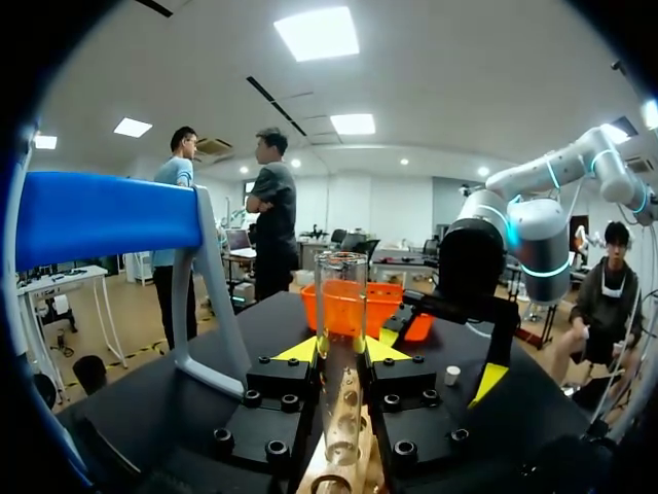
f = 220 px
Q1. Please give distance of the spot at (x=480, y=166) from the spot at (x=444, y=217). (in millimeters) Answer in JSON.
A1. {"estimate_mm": 1663}

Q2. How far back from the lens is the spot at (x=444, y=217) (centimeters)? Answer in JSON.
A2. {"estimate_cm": 492}

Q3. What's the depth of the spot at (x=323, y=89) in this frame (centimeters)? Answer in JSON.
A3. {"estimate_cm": 196}

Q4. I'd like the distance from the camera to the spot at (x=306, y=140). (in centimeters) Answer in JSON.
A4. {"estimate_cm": 348}

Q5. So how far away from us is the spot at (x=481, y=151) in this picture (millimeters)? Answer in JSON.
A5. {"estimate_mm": 3093}

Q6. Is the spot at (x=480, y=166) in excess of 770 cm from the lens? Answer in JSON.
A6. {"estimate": false}

